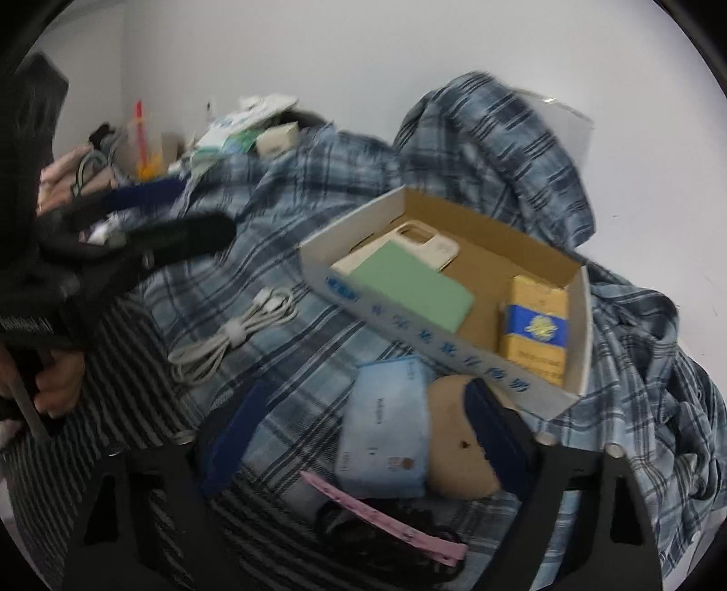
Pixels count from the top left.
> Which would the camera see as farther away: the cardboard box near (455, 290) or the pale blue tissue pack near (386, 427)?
The cardboard box.
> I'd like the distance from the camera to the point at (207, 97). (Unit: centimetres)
65.5 centimetres.
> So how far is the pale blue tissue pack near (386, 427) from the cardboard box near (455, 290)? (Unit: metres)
0.139 metres.
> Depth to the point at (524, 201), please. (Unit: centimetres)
25.7 centimetres.
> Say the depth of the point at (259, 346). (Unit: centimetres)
19.7 centimetres.
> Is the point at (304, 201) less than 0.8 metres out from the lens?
Yes.
